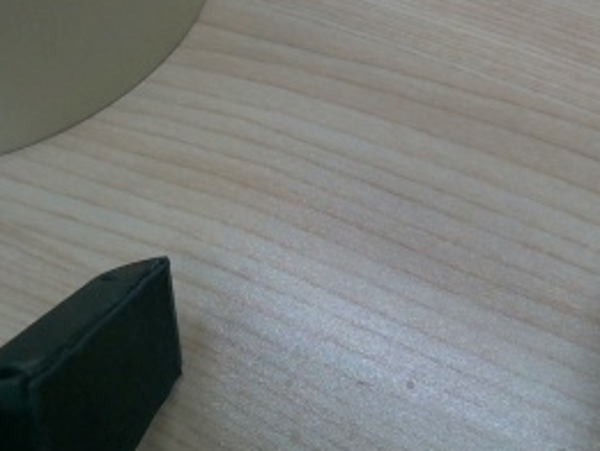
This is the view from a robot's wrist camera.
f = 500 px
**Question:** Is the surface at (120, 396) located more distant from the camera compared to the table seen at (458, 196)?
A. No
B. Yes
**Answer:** A

